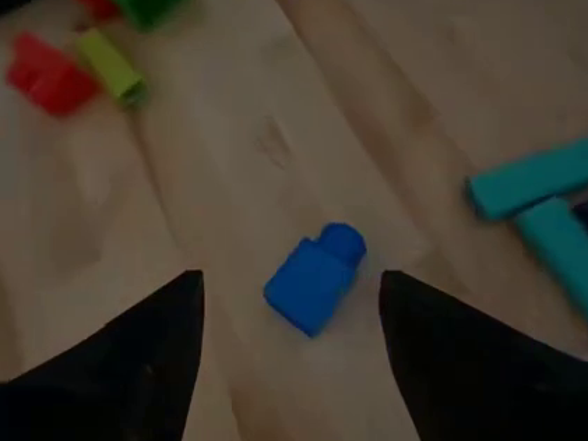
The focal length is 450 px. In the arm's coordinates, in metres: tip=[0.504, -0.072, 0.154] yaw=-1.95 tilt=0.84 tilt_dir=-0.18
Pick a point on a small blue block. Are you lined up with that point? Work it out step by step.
Small blue block: at (313, 279)
Where the gripper would land if lowered vertically: (340, 375)
Offset right in the image ~ -0.008 m
Offset up in the image ~ 0.043 m
Image right, in the arm's axes = (cos(yaw), sin(yaw)) = (cos(-1.95), sin(-1.95)) = (-0.370, -0.929)
Image up, in the arm's axes = (-sin(yaw), cos(yaw)) = (0.929, -0.370)
Move = offset right * image right + offset up * image up = -0.008 * (-0.370, -0.929) + 0.043 * (0.929, -0.370) = (0.043, -0.008) m
New position = tip + move = (0.504, -0.072) + (0.043, -0.008) = (0.547, -0.080) m
Distance to move = sqrt(0.043**2 + (-0.008)**2) = 0.044 m
Lined up (within 0.02 m)? 0.044 >= 0.02, so no
